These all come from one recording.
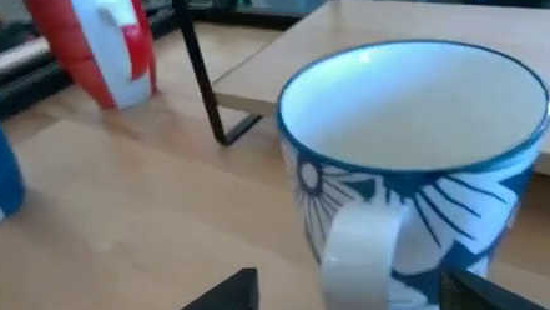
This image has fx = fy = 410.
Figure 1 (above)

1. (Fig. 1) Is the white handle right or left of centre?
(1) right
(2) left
1
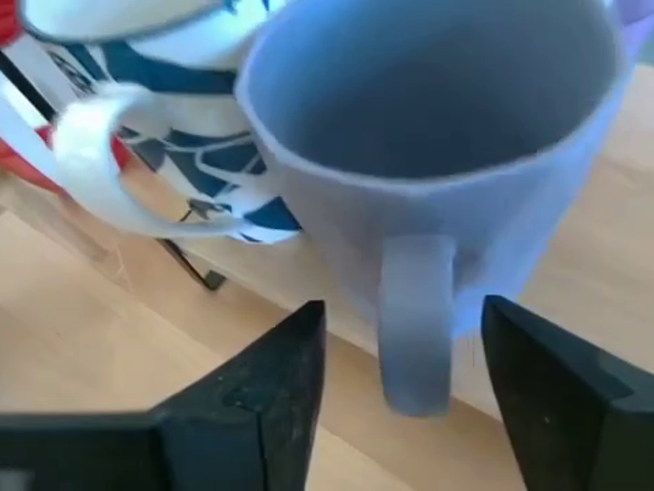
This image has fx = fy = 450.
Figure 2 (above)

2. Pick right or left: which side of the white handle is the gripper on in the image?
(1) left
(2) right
2
